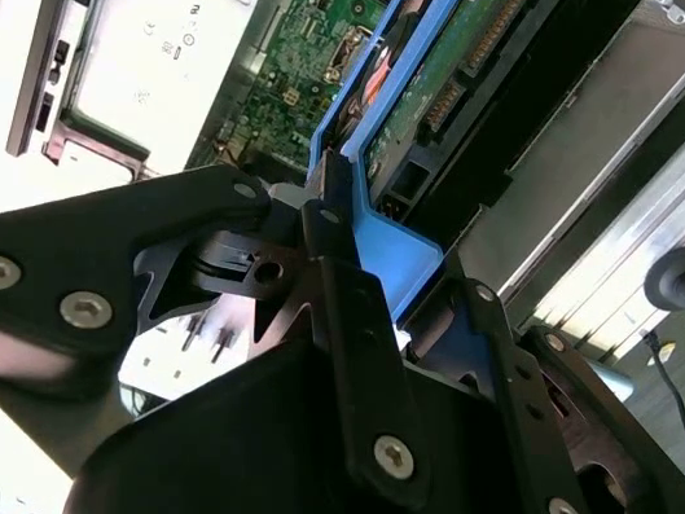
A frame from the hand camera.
### Distance to point (677, 443) exceeds distance to point (242, 209) by how much?
179.0 centimetres

### How far is point (242, 209) from point (661, 43)?
36.4 centimetres

### point (25, 372) vs point (560, 220), which is further away
point (560, 220)

### What's the distance from my viewpoint to point (69, 93)?
30.4 centimetres

### In this photo, does point (661, 43) lie less than 50 centimetres from the point the shot was taken from? Reply YES or NO.
YES

